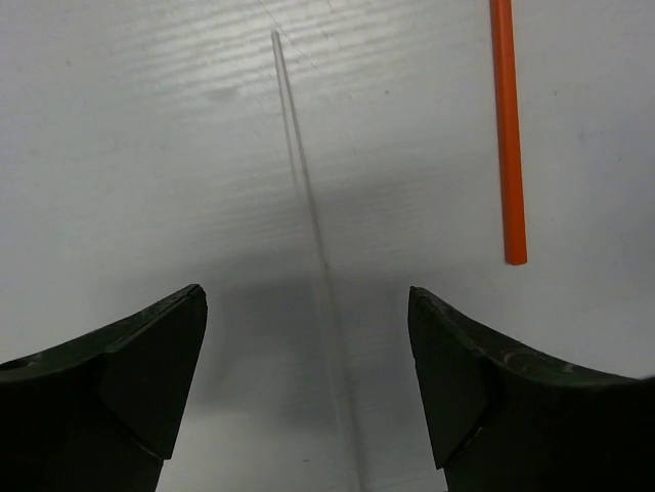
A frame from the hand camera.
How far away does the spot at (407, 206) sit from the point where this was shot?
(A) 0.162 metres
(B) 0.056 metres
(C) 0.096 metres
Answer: A
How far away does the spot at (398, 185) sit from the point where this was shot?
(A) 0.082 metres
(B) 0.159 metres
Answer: B
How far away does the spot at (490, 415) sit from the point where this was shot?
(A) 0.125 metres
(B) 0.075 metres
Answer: B
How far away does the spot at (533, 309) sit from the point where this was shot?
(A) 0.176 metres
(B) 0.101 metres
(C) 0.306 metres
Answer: A
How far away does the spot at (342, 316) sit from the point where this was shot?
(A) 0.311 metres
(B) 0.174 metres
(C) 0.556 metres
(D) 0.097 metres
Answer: B
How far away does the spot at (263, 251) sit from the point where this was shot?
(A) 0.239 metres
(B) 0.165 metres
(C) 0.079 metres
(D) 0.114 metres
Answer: B
